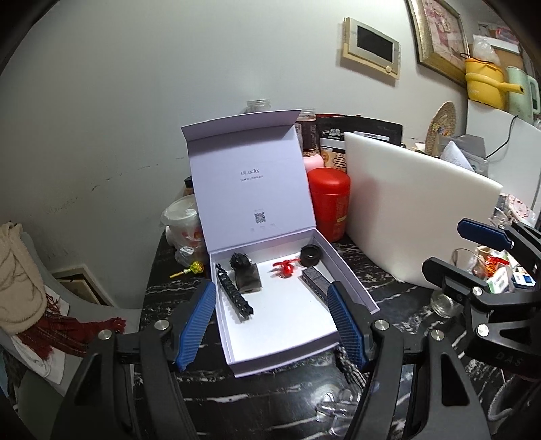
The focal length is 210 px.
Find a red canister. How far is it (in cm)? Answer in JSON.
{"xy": [328, 203], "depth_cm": 40.8}
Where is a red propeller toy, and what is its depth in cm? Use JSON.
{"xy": [285, 266], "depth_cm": 39.1}
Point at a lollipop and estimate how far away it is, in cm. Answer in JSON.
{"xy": [191, 269], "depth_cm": 40.9}
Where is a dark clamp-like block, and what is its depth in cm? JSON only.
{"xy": [317, 282], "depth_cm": 35.2}
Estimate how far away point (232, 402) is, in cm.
20.8
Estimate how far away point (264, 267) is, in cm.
41.8
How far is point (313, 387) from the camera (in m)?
0.221
